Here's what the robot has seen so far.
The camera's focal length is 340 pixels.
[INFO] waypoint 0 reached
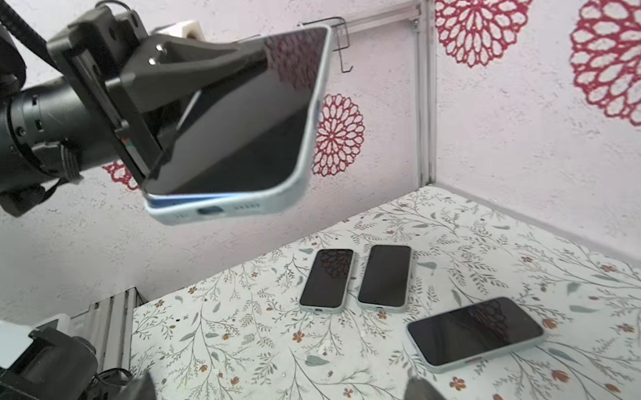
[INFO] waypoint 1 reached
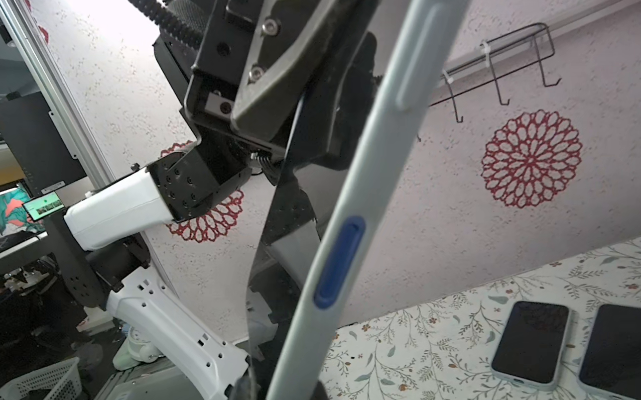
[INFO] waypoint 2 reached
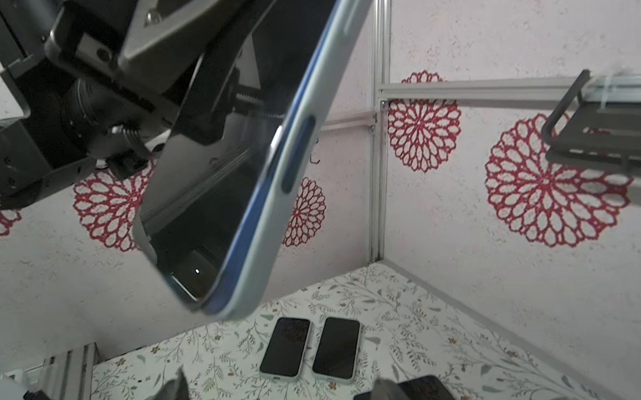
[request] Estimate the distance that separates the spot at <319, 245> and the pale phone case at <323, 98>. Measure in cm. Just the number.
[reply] 81.8
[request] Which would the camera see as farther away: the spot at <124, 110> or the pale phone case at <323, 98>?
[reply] spot at <124, 110>
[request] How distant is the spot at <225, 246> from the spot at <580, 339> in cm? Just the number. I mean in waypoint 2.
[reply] 71.7
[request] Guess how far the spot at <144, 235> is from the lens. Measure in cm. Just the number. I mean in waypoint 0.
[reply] 63.3
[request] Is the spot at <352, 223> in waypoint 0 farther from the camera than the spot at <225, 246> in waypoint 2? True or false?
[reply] True.
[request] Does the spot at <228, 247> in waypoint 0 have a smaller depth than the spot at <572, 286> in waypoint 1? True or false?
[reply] False.
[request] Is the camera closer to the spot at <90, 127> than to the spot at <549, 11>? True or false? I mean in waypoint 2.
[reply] True.
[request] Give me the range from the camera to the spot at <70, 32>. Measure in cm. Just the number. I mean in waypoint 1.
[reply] 59.5
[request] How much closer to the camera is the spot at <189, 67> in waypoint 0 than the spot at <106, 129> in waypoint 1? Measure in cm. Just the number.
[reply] 46.0
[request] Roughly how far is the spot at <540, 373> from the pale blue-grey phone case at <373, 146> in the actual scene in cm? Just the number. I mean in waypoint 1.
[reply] 51.6
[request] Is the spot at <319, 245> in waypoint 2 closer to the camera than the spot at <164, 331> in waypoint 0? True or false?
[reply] False.
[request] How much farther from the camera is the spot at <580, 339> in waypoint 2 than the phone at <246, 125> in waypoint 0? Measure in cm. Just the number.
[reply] 45.3
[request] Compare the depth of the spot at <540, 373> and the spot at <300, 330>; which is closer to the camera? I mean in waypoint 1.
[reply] spot at <300, 330>
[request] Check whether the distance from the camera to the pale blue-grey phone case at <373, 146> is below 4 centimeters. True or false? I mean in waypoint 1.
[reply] False.
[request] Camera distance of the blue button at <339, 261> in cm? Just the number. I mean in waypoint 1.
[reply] 7.6
